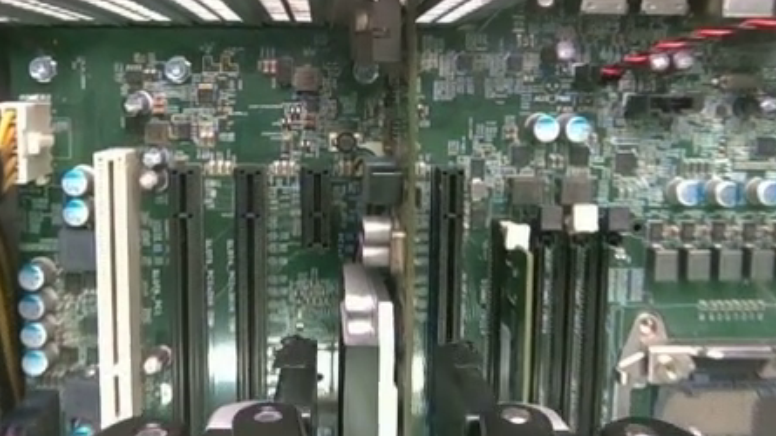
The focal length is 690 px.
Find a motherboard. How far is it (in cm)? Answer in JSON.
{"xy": [642, 236], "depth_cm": 22.0}
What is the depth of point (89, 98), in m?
0.213
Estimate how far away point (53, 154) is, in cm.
21.4
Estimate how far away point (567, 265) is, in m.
0.219
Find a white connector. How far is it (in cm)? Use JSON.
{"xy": [34, 114], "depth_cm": 19.9}
